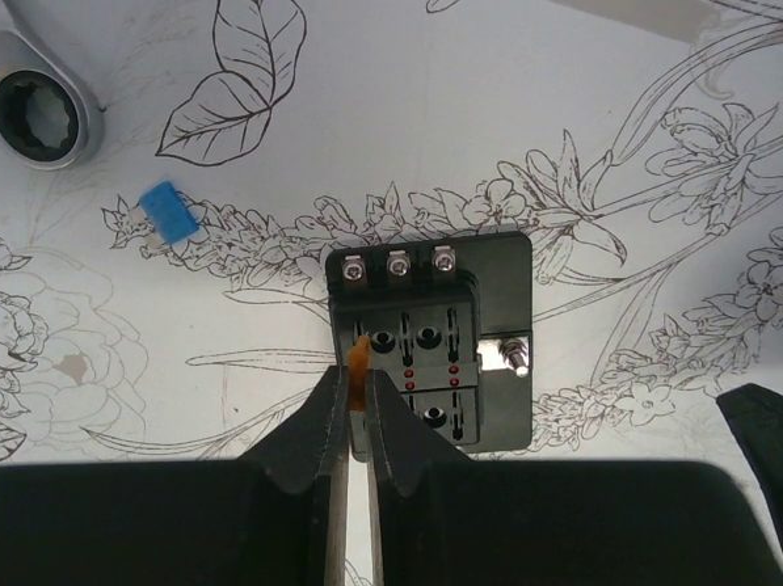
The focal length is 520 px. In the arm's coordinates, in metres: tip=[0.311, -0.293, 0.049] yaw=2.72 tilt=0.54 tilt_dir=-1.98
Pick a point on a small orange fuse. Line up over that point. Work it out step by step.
Small orange fuse: pixel (358, 354)
Spot straight below the gripper: (345, 347)
Gap right in the picture: about 0.005 m
Gap up in the picture: about 0.007 m
Picture right, in the arm's axes = (cos(yaw), sin(yaw)) = (cos(2.72), sin(2.72)) = (-0.912, 0.409)
Picture up, in the arm's axes = (-sin(yaw), cos(yaw)) = (-0.409, -0.912)
Move = gap right * picture right + gap up * picture up = 0.005 * (-0.912, 0.409) + 0.007 * (-0.409, -0.912) = (-0.007, -0.004) m
Target = tip + move = (0.311, -0.293) + (-0.007, -0.004) = (0.304, -0.297) m
Distance to move = sqrt((-0.007)^2 + (-0.004)^2) = 0.008 m
Lined up to begin with (within 0.02 m)? 0.008 < 0.02, so yes
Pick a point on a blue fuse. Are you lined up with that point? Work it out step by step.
Blue fuse: pixel (163, 206)
Spot straight below the gripper: (345, 347)
Gap right in the picture: about -0.062 m
Gap up in the picture: about 0.045 m
Picture right, in the arm's axes = (cos(yaw), sin(yaw)) = (cos(2.72), sin(2.72)) = (-0.912, 0.409)
Picture up, in the arm's axes = (-sin(yaw), cos(yaw)) = (-0.409, -0.912)
Move = gap right * picture right + gap up * picture up = -0.062 * (-0.912, 0.409) + 0.045 * (-0.409, -0.912) = (0.038, -0.066) m
Target = tip + move = (0.311, -0.293) + (0.038, -0.066) = (0.349, -0.359) m
Distance to move = sqrt(0.038^2 + (-0.066)^2) = 0.076 m
Lined up (within 0.02 m)? 0.076 >= 0.02, so no
